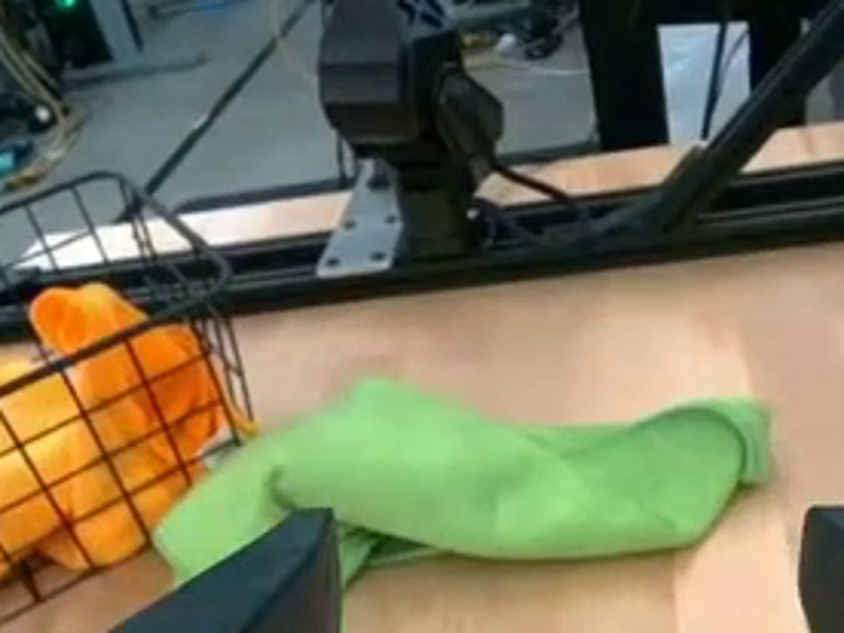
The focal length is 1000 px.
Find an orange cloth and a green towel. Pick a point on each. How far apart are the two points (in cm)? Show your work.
Orange cloth: pixel (29, 478), depth ≈ 43.5 cm
Green towel: pixel (444, 481), depth ≈ 43.2 cm
Difference across the image ≈ 18.3 cm
Depth difference = 43.5 - 43.2 = 0.3 cm
Straight-line distance = sqrt(difference across the image^2 + depth difference^2) = sqrt(18.3^2 + 0.3^2) = 18.3 cm
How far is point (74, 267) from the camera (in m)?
0.753
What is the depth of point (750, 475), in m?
0.447
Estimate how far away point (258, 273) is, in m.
0.688
